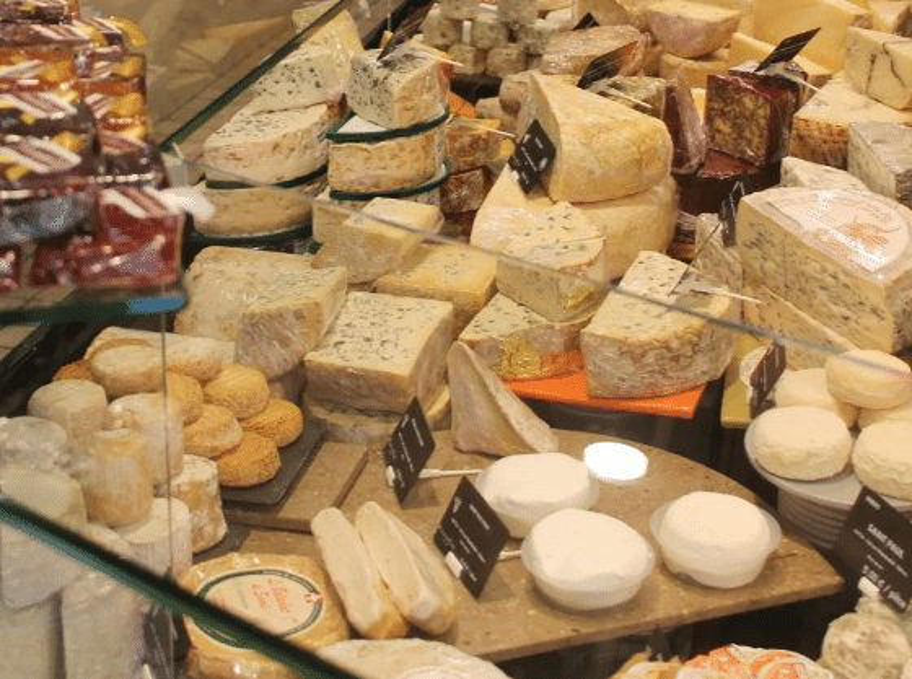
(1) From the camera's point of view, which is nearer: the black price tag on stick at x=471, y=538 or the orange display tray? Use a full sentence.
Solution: Of the two, the black price tag on stick at x=471, y=538 and the orange display tray, the one nearest the camera is the black price tag on stick.
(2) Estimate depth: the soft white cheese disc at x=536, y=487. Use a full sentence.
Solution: The photo places the soft white cheese disc at x=536, y=487 at a depth of 1.6 metres.
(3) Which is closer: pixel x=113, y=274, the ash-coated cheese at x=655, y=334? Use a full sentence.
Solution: Looking at pixel x=113, y=274 and the ash-coated cheese at x=655, y=334, what sits nearer the lens is pixel x=113, y=274.
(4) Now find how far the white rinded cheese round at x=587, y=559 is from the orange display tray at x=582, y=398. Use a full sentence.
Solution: The Euclidean distance from the orange display tray at x=582, y=398 to the white rinded cheese round at x=587, y=559 measures 0.3 metres.
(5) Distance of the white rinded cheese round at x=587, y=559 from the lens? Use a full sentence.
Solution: In camera coordinates, the white rinded cheese round at x=587, y=559 has a depth of 1.5 metres.
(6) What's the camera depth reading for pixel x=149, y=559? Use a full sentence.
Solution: The distance from the camera to pixel x=149, y=559 comes out to 1.4 metres.
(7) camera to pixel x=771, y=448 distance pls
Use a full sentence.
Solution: The camera sees pixel x=771, y=448 at a depth of 1.6 metres.
